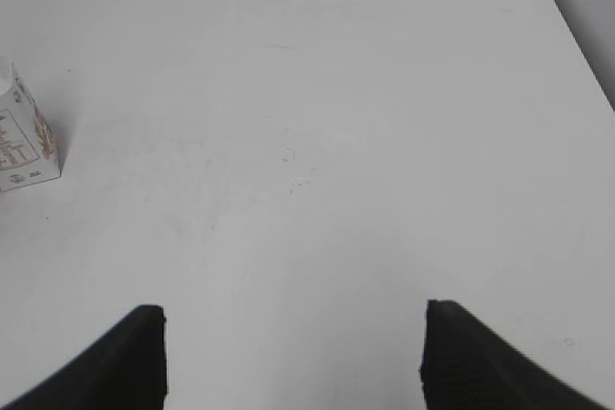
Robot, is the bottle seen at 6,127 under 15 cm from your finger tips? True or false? false
